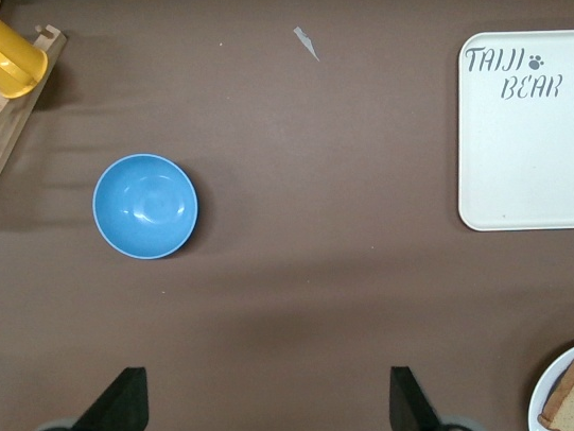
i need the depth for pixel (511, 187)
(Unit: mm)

approximately 555 millimetres

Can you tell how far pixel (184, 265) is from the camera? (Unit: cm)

approximately 58.0 centimetres

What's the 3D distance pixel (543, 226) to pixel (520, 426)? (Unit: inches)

approximately 11.5 inches

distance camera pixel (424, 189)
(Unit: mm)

approximately 562 millimetres

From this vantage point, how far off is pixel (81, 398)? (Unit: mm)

approximately 600 millimetres

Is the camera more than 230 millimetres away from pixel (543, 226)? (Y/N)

Y

